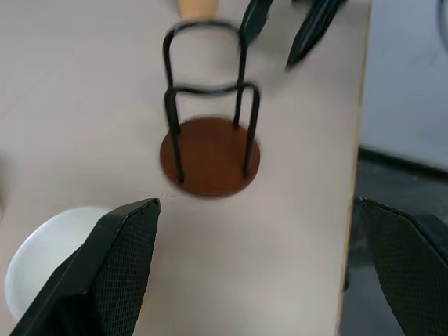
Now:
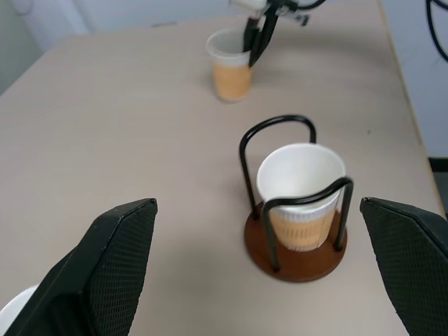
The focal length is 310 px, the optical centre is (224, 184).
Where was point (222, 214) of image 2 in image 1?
[149, 124]
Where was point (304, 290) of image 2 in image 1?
[204, 205]
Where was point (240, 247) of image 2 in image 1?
[157, 156]
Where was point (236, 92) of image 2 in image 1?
[198, 12]
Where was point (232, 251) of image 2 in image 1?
[147, 158]
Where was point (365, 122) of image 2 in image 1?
[314, 69]
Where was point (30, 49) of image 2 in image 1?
out of view
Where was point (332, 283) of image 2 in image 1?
[232, 203]
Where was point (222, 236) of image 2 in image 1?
[142, 143]
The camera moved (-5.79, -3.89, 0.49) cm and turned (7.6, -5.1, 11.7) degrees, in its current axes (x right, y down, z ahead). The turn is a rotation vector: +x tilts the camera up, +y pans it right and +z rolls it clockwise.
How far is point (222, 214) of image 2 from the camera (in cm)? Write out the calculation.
Match in image 1: (149, 124)
Lens distortion: small
With the camera's turn undone = (149, 124) rotated by (-7.6, 5.1, -11.7) degrees = (172, 179)
Parallax in x = 172 - 222 = -50 px
Pixels from centre = 172 - 224 = -52 px
Depth = (focal length · move right - pixels from centre · move ahead) / parallax = (310 · (-5.79) - (-52) · 0.49) / (-50) = (-1794.9 - (-25.48)) / (-50) = -1769.42 / (-50) = 35.4 cm
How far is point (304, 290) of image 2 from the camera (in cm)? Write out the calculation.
Match in image 1: (204, 205)
Lens distortion: small
With the camera's turn undone = (204, 205) rotated by (-7.6, 5.1, -11.7) degrees = (240, 247)
Parallax in x = 240 - 304 = -64 px
Pixels from centre = 240 - 224 = 16 px
Depth = (focal length · move right - pixels from centre · move ahead) / parallax = (310 · (-5.79) - 16 · 0.49) / (-64) = (-1794.9 - 7.84) / (-64) = -1802.74 / (-64) = 28.2 cm
